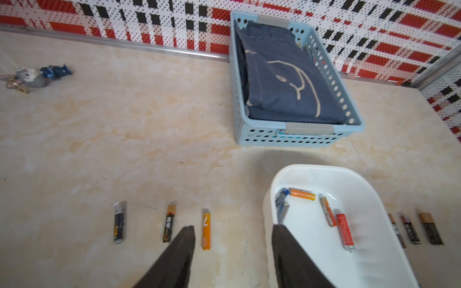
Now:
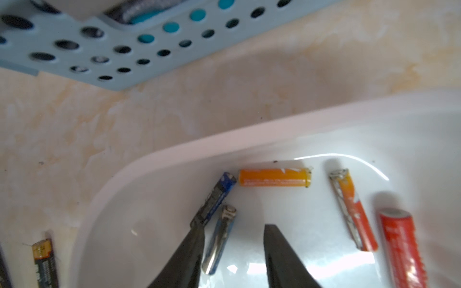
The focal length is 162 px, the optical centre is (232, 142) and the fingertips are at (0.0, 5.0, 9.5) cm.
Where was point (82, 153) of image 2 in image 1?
[210, 165]
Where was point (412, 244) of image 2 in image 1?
[346, 222]
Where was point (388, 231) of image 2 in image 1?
[339, 218]
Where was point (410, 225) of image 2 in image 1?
[344, 217]
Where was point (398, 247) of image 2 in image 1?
[343, 224]
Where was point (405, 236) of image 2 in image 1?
[344, 220]
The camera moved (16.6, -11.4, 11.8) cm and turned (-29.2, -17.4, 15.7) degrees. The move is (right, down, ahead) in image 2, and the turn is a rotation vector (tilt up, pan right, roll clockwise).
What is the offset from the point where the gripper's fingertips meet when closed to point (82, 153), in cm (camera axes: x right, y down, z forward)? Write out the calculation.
Same point in image 1: (210, 165)
Lens distortion: small
With the camera's turn undone = (210, 165) rotated by (29.2, 17.4, -15.7) degrees = (256, 78)
Shift in x = 256 - 82 = 174 px
Pixels from centre = 256 - 232 = 24 px
Depth = (focal length · move right - pixels from centre · move ahead) / shift = (162 · 16.6 - 24 · 11.8) / 174 = (2689.2 - 283.2) / 174 = 2406 / 174 = 13.8 cm
Right of the camera = (x - centre x) · depth / focal length = (82 - 232) · 13.8 / 162 = -12.8 cm
Down from the camera = (y - centre y) · depth / focal length = (153 - 142) · 13.8 / 162 = 0.9 cm
From the fingertips = (right, down, depth) - fingertips = (-12.8, 0.9, 13.8) - (0.0, 5.0, 9.5) = (-12.8, -4.1, 4.3) cm
Is that point where the fingertips would close? no
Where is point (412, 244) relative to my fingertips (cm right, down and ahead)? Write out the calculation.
Same point in image 1: (346, 222)
Lens distortion: small
With the camera's turn undone = (346, 222) rotated by (29.2, 17.4, -15.7) degrees = (440, 96)
Shift in y = 96 - 244 = -148 px
Pixels from centre = 96 - 142 = -46 px
Depth = (focal length · move down - pixels from centre · move ahead) / shift = (162 · (-11.4) - (-46) · 11.8) / (-148) = (-1846.8 - (-542.8)) / (-148) = -1304 / (-148) = 8.8 cm
Right of the camera ≈ 9.8 cm
Down from the camera ≈ 5.2 cm
From the fingertips = (right, down, depth) - fingertips = (9.8, 5.2, 8.8) - (0.0, 5.0, 9.5) = (9.8, 0.2, -0.7) cm
Is that point where the fingertips would close? no
